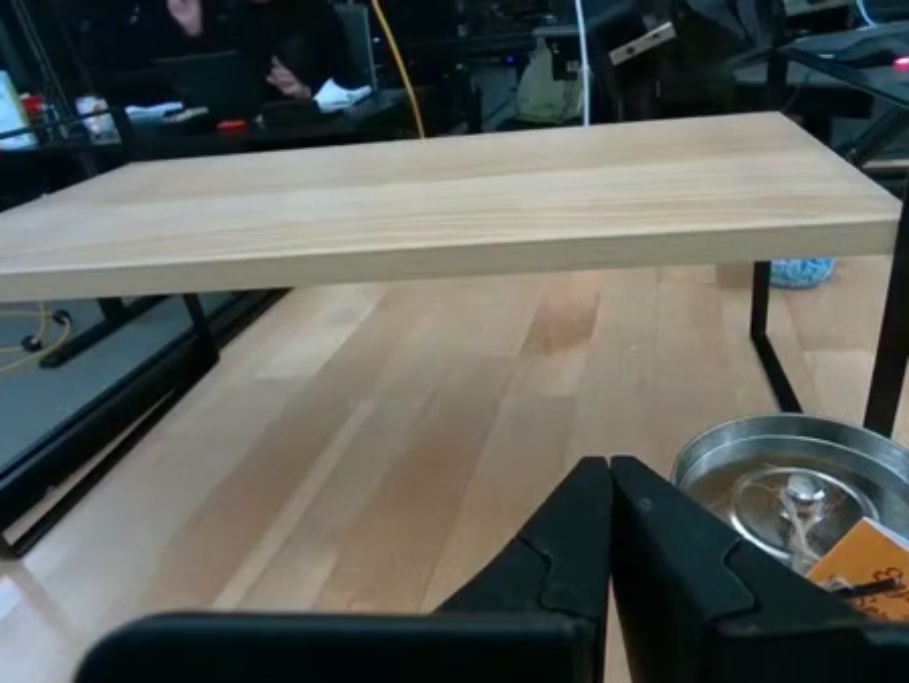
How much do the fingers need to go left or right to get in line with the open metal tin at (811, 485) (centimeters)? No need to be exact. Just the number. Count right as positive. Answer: +7
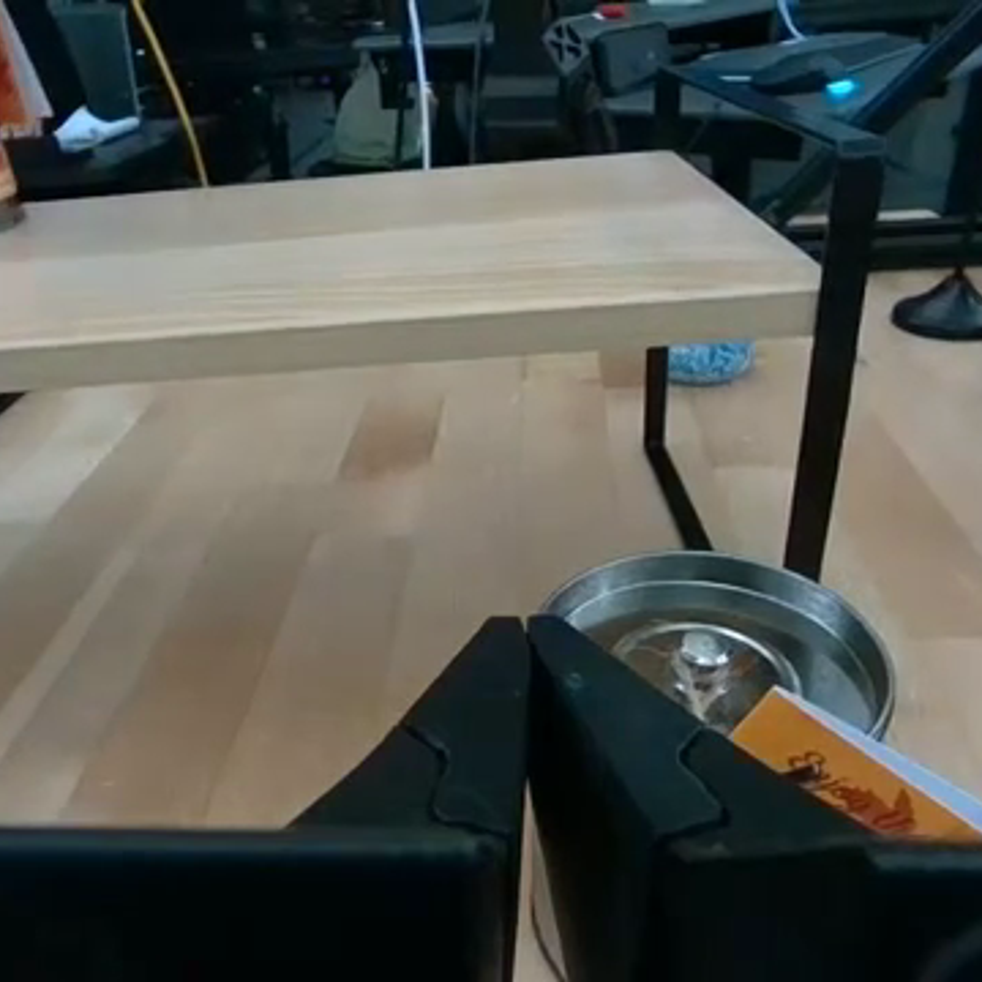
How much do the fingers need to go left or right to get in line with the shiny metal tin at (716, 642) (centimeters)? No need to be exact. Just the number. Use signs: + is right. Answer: +5
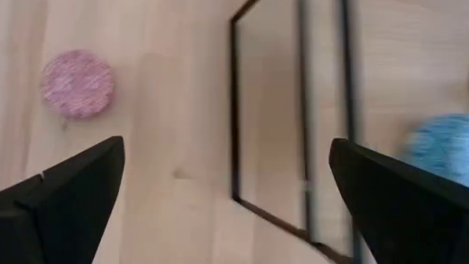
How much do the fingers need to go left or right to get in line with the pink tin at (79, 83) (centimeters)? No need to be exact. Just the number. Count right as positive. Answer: -12
